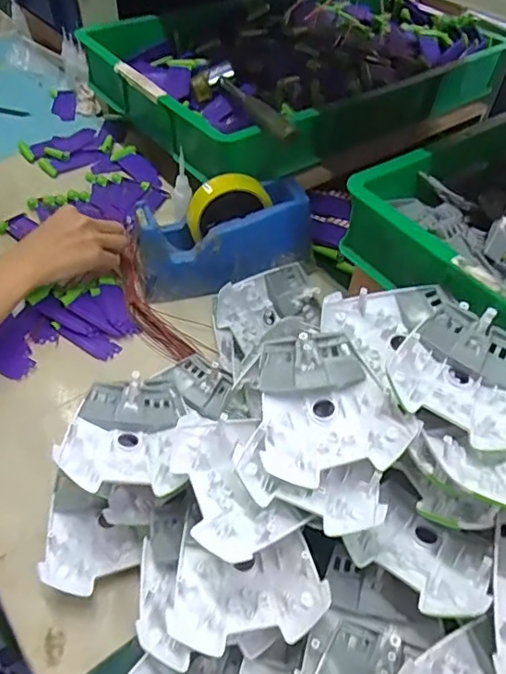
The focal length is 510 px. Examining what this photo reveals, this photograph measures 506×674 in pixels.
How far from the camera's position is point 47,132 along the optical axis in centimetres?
80.3

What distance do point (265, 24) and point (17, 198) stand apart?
0.459 meters

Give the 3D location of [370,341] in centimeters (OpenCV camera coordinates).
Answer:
(9.4, 0.3, 41.3)

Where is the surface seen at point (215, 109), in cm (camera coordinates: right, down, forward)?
(-4.9, -30.1, 68.1)

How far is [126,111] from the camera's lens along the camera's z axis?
70.1cm

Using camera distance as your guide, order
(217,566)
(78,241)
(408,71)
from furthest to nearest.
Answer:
1. (408,71)
2. (78,241)
3. (217,566)

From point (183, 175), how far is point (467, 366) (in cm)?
41.2

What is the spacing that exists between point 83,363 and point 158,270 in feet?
0.406

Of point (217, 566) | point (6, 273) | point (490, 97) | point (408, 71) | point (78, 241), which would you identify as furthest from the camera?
point (490, 97)

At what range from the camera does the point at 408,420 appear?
338 millimetres

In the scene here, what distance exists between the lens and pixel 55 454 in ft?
1.157

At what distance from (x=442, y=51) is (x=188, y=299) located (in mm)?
541

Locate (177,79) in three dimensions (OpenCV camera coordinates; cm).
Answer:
(-10.2, -34.9, 70.0)

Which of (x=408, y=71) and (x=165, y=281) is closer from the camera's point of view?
(x=165, y=281)

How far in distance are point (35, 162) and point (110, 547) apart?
55.9 centimetres

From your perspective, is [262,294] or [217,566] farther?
[262,294]

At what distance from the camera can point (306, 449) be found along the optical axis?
0.351 metres

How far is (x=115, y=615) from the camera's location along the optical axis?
37.8 cm

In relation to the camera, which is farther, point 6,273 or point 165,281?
point 165,281

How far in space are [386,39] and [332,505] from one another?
734 millimetres

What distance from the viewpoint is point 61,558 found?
15.03 inches

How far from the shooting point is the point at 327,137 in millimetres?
667

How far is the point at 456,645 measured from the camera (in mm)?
309
